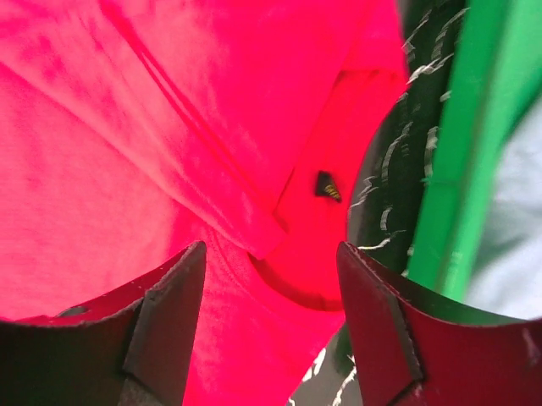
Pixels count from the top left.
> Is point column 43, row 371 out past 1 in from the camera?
yes
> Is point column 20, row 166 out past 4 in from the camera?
yes
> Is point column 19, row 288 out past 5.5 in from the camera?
yes
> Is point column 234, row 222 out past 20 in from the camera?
no
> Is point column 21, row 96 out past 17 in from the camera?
no
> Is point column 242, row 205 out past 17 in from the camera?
no
